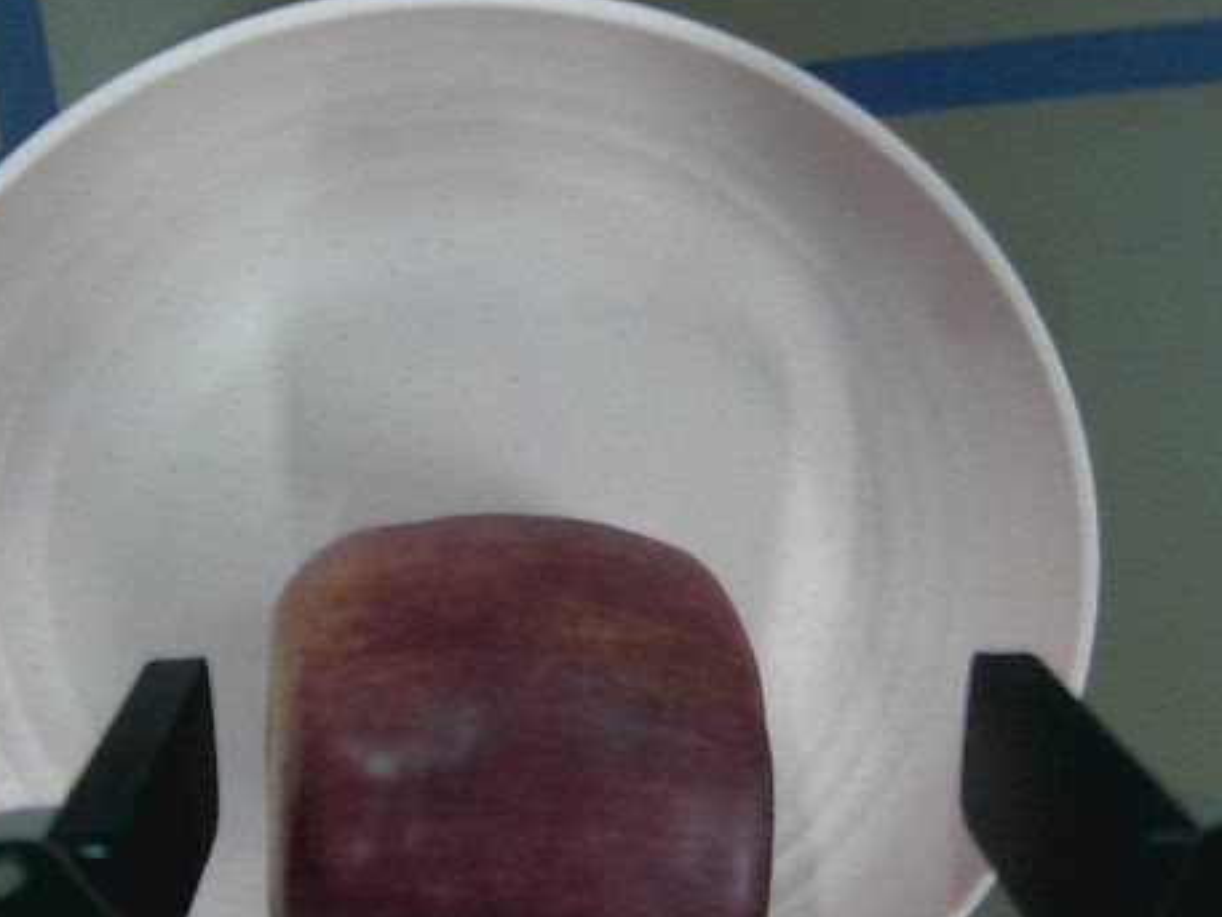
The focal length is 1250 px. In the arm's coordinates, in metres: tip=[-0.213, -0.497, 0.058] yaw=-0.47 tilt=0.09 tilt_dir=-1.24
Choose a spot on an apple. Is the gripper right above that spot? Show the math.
Apple: pixel (522, 773)
Spot straight below the gripper: (587, 685)
Offset right in the image ≈ -0.009 m
Offset up in the image ≈ -0.002 m
Image right, in the arm's axes = (cos(yaw), sin(yaw)) = (cos(-0.47), sin(-0.47)) = (0.892, -0.453)
Image up, in the arm's axes = (-sin(yaw), cos(yaw)) = (0.453, 0.892)
Move = offset right × image right + offset up × image up = -0.009 × (0.892, -0.453) + (-0.002) × (0.453, 0.892) = (-0.009, 0.002) m
New position = tip + move = (-0.213, -0.497) + (-0.009, 0.002) = (-0.222, -0.495) m
Length of the move = √((-0.009)² + 0.002²) = 0.009 m
Lined up (within 0.02 m)? 0.009 < 0.02, so yes
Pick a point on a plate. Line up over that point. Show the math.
Plate: pixel (426, 282)
Spot straight below the gripper: (587, 685)
Offset right in the image ≈ -0.020 m
Offset up in the image ≈ 0.043 m
Image right, in the arm's axes = (cos(yaw), sin(yaw)) = (cos(-0.47), sin(-0.47)) = (0.892, -0.453)
Image up, in the arm's axes = (-sin(yaw), cos(yaw)) = (0.453, 0.892)
Move = offset right × image right + offset up × image up = -0.020 × (0.892, -0.453) + 0.043 × (0.453, 0.892) = (0.002, 0.047) m
New position = tip + move = (-0.213, -0.497) + (0.002, 0.047) = (-0.211, -0.450) m
Length of the move = √(0.002² + 0.047²) = 0.047 m
Lined up to begin with (within 0.02 m)? 0.047 ≥ 0.02, so no
